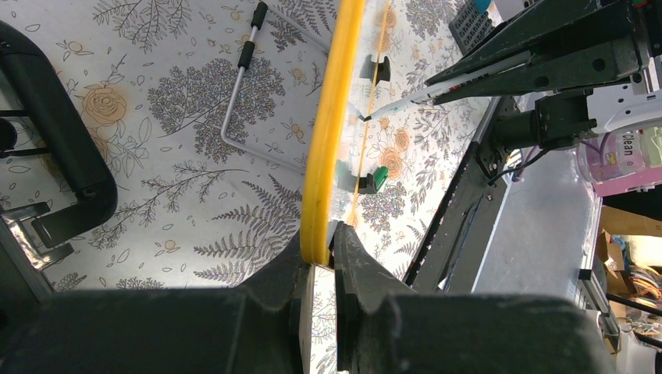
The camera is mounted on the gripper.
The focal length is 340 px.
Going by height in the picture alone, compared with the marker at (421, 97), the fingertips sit lower.
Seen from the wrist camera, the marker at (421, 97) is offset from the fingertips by 70 millimetres to the right.
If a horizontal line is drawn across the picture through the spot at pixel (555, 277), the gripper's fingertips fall above it.
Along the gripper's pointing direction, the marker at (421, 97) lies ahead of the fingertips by 137 millimetres.
